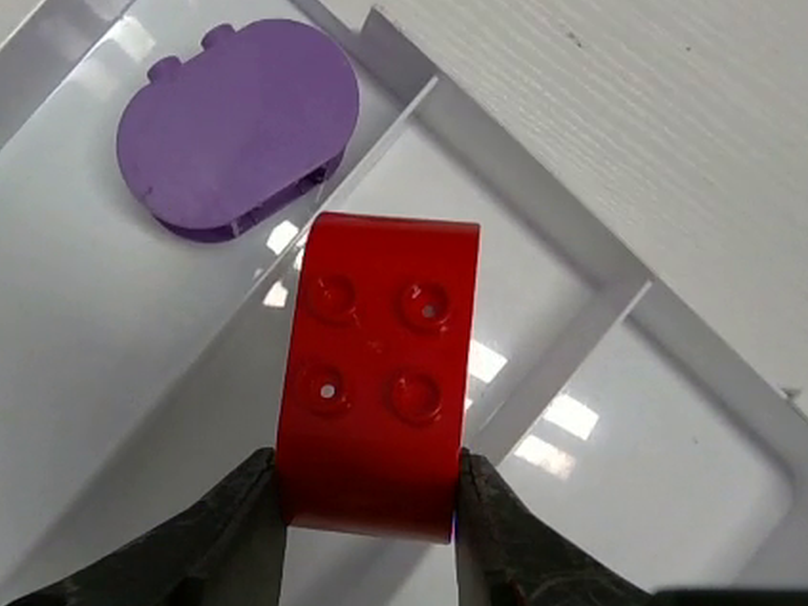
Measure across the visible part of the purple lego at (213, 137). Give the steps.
Physical size ≈ 6.3 cm
Opposite edges: (130, 190), (345, 55)
Size in the image = √((345 - 130)² + (190 - 55)²) = 254 px
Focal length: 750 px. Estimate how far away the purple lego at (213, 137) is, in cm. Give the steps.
Distance = focal length · physical size / size in the image = 750 · 6.3 / 254 = 18.6 cm
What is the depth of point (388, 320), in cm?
13.3
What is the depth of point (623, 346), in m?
0.240
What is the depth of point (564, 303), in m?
0.236
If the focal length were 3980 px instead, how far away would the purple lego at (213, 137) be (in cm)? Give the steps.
Distance = focal length · physical size / size in the image = 3980 · 6.3 / 254 = 98.7 cm
